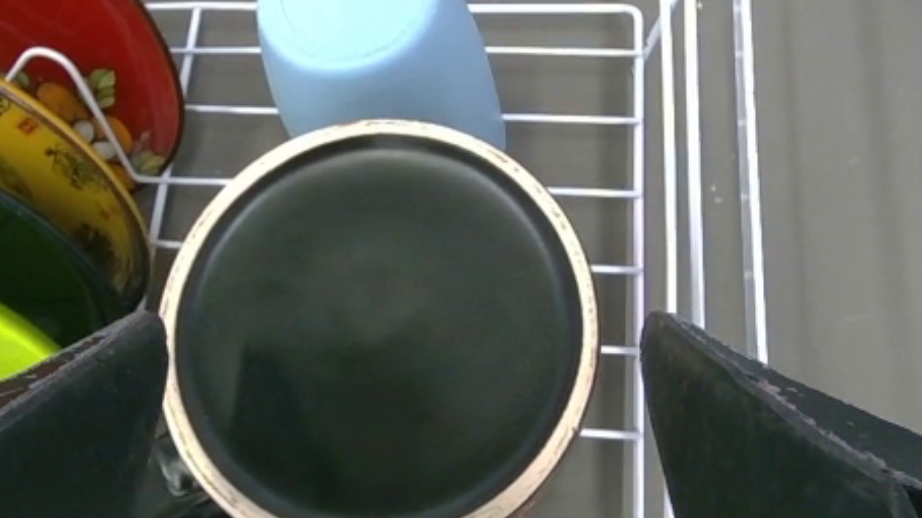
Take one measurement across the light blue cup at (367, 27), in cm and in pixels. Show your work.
Physical size ≈ 6.6 cm
Endpoints: (256, 22), (479, 33)
Size in pixels = √((479 − 256)² + (33 − 22)²) = 223 px
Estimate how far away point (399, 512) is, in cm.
16.6
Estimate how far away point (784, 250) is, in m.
0.301
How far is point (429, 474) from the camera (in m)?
0.168
